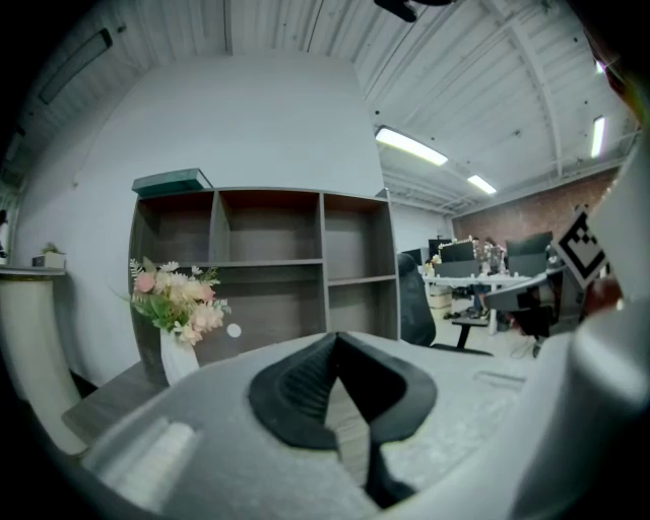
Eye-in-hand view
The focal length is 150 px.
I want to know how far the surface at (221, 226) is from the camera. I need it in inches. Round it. 16 in.
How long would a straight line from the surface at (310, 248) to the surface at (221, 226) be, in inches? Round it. 12 in.
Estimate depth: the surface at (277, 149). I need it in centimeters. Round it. 53 cm.
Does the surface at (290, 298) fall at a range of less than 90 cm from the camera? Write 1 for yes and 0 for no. 1
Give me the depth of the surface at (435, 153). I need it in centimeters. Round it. 150 cm.
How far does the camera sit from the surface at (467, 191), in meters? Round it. 2.88 m.
